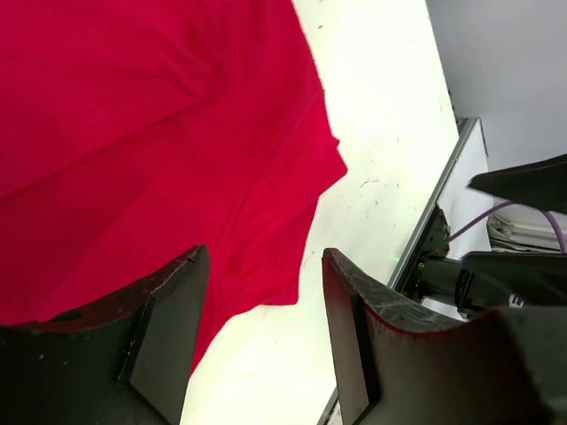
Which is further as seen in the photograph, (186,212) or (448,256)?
(448,256)

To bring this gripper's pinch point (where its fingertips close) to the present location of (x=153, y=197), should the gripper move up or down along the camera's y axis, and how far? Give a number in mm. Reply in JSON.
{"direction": "up", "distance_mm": 28}

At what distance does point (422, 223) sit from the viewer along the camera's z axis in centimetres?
49.0

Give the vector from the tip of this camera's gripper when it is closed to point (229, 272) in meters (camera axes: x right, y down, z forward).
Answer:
(-0.030, 0.025, 0.112)

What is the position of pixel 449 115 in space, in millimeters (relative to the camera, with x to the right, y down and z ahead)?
(257, -149, 513)

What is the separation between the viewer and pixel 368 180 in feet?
1.266

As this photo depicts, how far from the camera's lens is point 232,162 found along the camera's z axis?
24.8cm

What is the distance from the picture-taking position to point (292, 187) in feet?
0.955

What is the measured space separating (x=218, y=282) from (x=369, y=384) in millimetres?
193

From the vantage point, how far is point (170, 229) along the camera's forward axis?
0.224 metres

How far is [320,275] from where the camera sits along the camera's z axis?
34.8cm

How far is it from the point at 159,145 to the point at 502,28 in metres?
0.484

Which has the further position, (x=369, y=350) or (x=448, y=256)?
(x=448, y=256)

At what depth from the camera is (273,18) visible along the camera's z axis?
25.5 cm

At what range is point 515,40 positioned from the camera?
455 millimetres

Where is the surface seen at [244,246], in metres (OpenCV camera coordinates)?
(-0.024, 0.024, 0.267)

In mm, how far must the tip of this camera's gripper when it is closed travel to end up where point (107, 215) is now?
103

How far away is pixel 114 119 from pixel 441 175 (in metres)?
0.486

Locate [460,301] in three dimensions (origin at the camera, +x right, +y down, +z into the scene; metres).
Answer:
(0.227, 0.106, 0.427)

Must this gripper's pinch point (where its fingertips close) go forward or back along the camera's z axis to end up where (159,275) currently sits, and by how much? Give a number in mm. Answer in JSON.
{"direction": "back", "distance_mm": 42}

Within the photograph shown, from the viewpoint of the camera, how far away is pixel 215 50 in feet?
0.738

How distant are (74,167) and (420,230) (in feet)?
1.427

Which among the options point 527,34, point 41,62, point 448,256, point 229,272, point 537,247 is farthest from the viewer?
point 537,247

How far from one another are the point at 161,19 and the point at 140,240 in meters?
0.129

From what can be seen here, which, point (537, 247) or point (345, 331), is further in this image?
point (537, 247)

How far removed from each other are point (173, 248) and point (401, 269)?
1.094 feet

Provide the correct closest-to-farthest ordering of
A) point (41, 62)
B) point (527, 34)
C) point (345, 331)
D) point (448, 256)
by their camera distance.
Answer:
1. point (345, 331)
2. point (41, 62)
3. point (527, 34)
4. point (448, 256)
